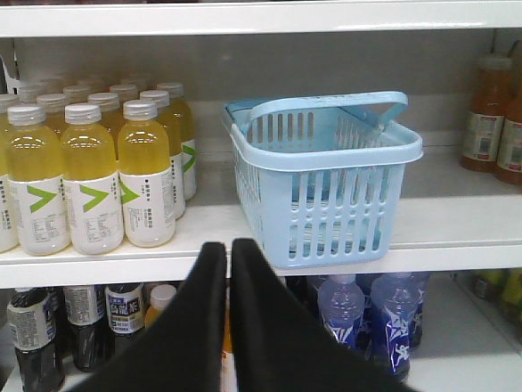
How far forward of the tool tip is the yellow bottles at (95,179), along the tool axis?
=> Something like 37.5 cm.
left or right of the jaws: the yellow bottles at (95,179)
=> Left!
